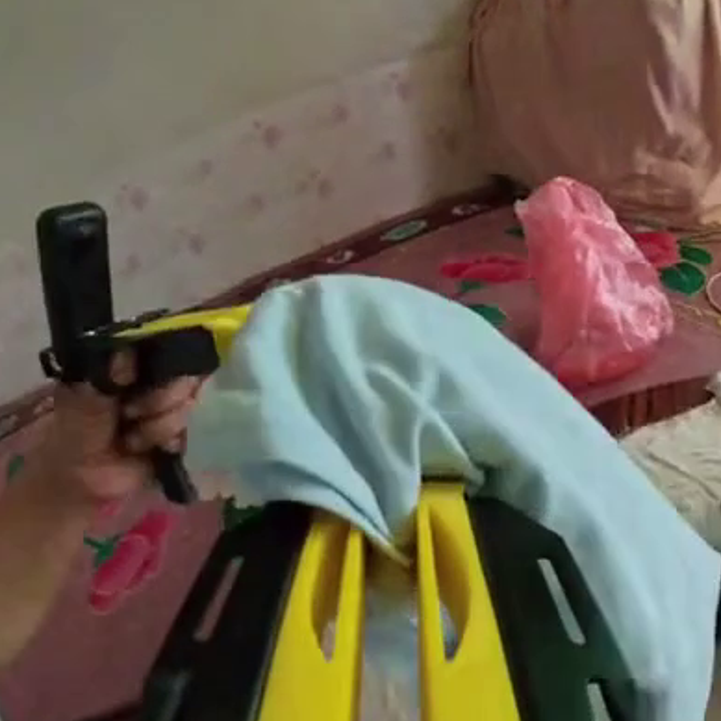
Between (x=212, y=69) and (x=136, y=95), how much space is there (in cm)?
30.3

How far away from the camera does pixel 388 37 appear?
6.086 ft

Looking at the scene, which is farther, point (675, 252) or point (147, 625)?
point (675, 252)

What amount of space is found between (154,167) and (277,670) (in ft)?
7.258

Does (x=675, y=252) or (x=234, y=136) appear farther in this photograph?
(x=234, y=136)

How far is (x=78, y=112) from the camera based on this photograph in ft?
5.927

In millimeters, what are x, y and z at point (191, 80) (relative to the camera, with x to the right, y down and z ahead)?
(-633, -1095, 1838)

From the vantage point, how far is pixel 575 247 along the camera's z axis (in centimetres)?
85.8

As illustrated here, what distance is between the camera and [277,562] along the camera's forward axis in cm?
8.6

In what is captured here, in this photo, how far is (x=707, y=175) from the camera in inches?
49.09

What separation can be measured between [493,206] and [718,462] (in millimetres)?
1521

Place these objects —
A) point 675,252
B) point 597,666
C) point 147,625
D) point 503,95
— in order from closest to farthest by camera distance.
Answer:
point 597,666 → point 147,625 → point 675,252 → point 503,95

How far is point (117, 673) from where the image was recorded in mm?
735

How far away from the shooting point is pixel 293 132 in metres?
1.981

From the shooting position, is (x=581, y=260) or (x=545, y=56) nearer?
(x=581, y=260)

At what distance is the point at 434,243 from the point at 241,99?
939 mm

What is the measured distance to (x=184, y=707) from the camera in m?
0.059

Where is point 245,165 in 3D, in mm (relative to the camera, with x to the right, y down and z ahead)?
(-449, -784, 2012)

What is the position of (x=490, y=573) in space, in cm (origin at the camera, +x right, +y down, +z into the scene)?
(2.3, 3.6, 8.2)

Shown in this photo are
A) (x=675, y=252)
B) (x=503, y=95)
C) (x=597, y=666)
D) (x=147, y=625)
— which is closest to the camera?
(x=597, y=666)

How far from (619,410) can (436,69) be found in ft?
5.737

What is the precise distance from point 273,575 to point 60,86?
2333 millimetres

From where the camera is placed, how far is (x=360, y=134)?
79.29 inches
